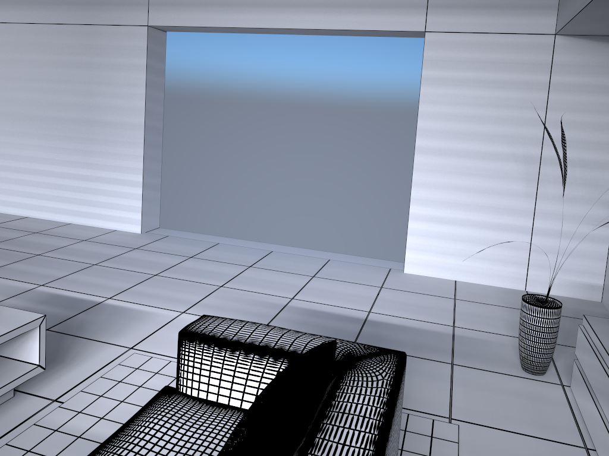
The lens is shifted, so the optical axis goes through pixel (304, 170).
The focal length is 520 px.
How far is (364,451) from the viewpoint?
141cm

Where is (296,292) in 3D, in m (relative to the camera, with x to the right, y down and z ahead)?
(-0.06, 0.98, 4.20)

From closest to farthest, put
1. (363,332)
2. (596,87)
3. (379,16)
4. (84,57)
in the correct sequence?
(363,332), (596,87), (379,16), (84,57)

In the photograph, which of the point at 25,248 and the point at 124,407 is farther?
the point at 25,248

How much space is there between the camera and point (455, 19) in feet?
15.1

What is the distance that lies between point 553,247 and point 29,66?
5.76 m

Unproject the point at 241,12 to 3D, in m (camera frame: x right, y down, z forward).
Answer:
(-0.62, -1.55, 5.16)

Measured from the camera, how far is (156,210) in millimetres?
5956

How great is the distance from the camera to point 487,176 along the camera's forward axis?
182 inches

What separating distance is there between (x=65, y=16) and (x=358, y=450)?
5.69m

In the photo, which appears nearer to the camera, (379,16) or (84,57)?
(379,16)

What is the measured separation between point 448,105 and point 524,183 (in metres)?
0.94

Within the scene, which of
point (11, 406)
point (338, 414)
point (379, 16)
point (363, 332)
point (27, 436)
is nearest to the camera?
point (338, 414)

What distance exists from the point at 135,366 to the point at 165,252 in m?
2.28

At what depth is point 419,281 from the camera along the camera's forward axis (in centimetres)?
469

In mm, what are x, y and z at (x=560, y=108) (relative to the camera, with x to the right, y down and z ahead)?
(2159, -514, 4419)

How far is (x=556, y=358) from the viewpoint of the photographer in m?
3.31

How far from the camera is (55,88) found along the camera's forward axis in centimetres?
587

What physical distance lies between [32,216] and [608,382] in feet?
19.5

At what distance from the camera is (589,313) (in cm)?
417

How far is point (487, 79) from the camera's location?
15.0ft

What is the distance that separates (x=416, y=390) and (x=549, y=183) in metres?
2.49

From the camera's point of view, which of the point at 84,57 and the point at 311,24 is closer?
the point at 311,24
